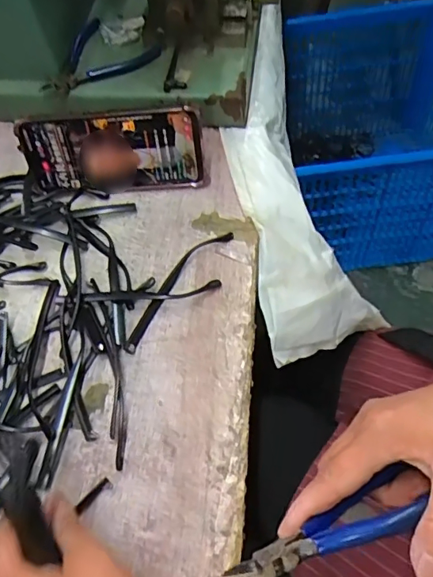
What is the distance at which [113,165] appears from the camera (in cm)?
47.0

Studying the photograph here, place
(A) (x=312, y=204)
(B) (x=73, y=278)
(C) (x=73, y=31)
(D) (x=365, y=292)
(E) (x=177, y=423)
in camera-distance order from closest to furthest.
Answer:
(E) (x=177, y=423) → (B) (x=73, y=278) → (C) (x=73, y=31) → (A) (x=312, y=204) → (D) (x=365, y=292)

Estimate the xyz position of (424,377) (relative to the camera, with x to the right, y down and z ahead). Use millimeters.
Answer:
(202, 86, 493)

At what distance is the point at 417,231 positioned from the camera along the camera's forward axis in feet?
3.83

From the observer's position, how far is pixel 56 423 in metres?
0.38

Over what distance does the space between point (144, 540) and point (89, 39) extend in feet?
1.59

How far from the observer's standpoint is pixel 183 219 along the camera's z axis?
47.1 cm

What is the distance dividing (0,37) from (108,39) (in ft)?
0.37

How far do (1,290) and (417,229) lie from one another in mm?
979

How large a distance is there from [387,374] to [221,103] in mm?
321

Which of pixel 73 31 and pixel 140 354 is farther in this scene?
pixel 73 31

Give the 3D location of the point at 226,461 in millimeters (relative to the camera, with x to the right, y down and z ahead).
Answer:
(7, 121, 361)

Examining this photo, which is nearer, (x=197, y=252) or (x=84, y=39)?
(x=197, y=252)

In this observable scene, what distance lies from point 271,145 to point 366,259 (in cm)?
81.3

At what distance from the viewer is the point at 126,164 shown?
469mm

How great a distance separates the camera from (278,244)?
463 millimetres

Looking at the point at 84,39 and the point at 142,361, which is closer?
the point at 142,361

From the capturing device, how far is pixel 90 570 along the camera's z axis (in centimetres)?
26.3

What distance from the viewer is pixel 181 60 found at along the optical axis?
51.4 centimetres

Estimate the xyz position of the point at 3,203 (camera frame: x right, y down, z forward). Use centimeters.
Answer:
(-21.0, -8.4, 50.0)

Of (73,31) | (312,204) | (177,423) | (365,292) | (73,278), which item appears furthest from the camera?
(365,292)

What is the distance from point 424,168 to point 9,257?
79.4cm

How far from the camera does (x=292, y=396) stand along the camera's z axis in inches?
19.89
